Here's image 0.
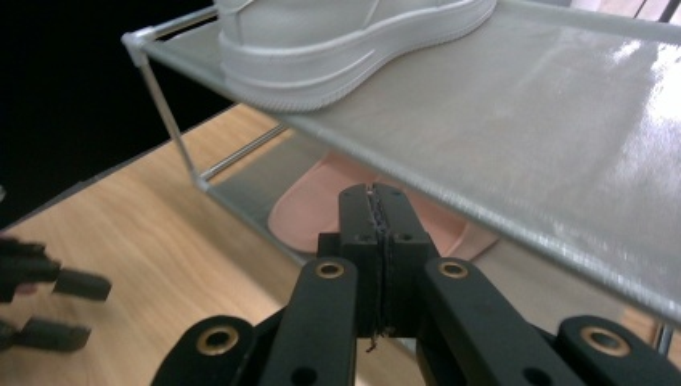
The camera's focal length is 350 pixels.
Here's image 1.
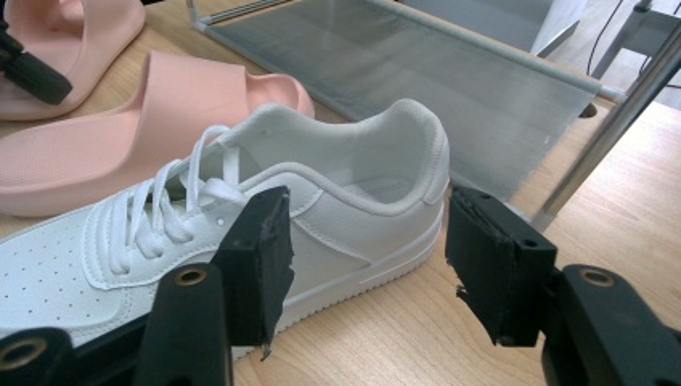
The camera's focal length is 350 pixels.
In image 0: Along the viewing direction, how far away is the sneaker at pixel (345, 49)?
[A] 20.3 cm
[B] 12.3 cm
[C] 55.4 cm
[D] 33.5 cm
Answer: [A] 20.3 cm
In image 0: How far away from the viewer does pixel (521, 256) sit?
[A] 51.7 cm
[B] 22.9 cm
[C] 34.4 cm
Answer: [C] 34.4 cm
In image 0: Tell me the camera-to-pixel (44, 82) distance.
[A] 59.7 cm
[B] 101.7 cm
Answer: [B] 101.7 cm
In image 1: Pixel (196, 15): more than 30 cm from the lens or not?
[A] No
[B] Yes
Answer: [B] Yes
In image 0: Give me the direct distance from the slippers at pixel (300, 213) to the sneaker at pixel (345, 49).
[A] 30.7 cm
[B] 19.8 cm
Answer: [B] 19.8 cm
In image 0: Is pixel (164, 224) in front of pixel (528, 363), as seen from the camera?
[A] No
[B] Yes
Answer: [A] No
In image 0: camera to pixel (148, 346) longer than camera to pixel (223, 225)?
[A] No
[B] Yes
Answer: [A] No
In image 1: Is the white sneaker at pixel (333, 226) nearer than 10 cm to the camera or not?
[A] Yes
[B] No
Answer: [B] No
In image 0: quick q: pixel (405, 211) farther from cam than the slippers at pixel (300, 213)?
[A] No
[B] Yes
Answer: [A] No
